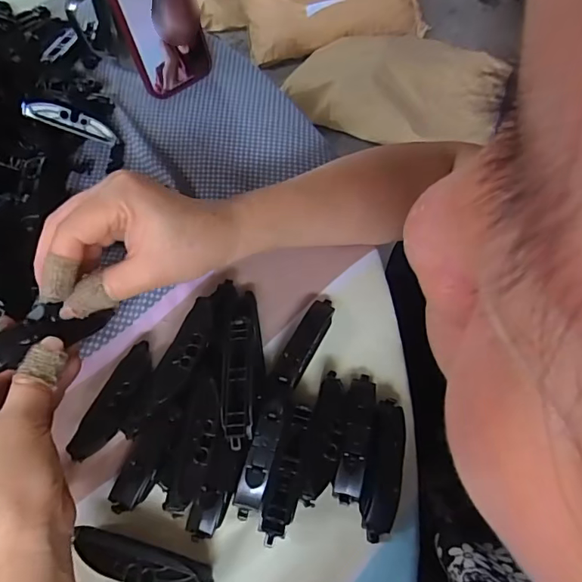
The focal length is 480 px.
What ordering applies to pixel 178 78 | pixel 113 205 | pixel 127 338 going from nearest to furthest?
pixel 113 205
pixel 127 338
pixel 178 78

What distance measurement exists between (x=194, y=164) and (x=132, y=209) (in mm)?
192

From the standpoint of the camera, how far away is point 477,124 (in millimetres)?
1592

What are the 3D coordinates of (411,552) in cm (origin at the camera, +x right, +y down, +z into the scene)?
(6.8, 14.8, 27.3)

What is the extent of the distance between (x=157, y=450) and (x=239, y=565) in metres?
0.079

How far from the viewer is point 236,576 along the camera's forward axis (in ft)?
0.871

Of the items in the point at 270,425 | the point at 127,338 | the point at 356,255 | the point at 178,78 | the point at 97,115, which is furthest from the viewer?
the point at 178,78

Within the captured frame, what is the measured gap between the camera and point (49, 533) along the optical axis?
0.219 meters

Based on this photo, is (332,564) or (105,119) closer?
(332,564)

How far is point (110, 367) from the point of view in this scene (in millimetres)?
326

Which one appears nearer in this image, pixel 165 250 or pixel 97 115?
pixel 165 250

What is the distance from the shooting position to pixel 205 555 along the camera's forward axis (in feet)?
0.886

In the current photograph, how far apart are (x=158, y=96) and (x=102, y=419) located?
329 millimetres

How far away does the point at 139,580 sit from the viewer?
0.252m

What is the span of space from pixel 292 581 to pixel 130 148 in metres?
0.370

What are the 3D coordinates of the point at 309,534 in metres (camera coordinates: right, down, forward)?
(0.011, 0.139, 0.277)

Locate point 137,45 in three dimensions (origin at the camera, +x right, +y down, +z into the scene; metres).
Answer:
(-0.140, -0.225, 0.443)

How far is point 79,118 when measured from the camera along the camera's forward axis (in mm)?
423

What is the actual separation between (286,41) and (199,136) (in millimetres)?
1519

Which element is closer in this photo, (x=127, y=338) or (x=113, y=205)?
(x=113, y=205)

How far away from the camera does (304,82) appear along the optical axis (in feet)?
5.026

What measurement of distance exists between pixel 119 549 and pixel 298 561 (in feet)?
0.320

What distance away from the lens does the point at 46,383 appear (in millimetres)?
254
